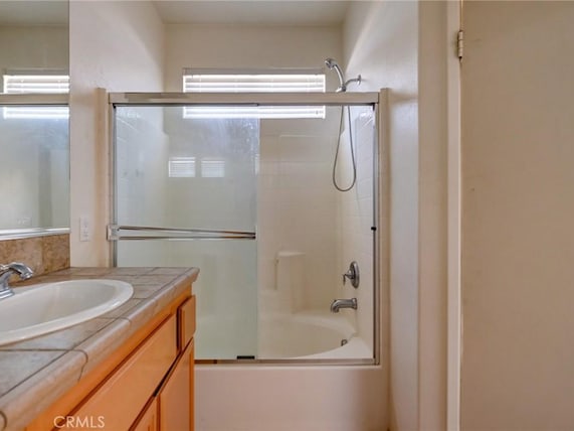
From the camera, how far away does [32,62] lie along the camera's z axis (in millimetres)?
1017

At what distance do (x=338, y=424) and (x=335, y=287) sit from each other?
100 centimetres

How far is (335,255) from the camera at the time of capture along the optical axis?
2344mm

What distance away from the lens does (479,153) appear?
111cm

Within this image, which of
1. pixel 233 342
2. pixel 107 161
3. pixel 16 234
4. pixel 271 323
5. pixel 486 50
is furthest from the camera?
pixel 271 323

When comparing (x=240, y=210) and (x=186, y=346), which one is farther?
(x=240, y=210)

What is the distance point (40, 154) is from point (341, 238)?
1.87 meters

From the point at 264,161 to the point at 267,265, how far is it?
86cm

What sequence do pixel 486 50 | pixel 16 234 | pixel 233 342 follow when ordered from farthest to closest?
pixel 233 342 → pixel 486 50 → pixel 16 234

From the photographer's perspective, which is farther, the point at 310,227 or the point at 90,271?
the point at 310,227

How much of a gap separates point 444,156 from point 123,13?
1.93 m

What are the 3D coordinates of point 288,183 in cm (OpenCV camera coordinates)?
(0, -26, 239)

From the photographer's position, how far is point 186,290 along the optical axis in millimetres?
1026

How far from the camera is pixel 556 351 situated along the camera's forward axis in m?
1.14

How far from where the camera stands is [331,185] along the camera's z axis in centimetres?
238

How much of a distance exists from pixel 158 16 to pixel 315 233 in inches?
84.7

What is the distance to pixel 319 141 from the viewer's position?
2.39 meters

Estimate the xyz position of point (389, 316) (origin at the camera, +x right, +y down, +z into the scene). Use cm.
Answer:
(49, 48, 140)

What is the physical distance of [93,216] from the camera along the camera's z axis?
1.36 metres

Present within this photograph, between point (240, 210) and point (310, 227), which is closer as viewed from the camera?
point (240, 210)

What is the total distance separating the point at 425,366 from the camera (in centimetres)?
112

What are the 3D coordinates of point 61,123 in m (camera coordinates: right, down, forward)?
(-0.93, -0.38, 1.14)

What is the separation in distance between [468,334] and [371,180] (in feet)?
2.65
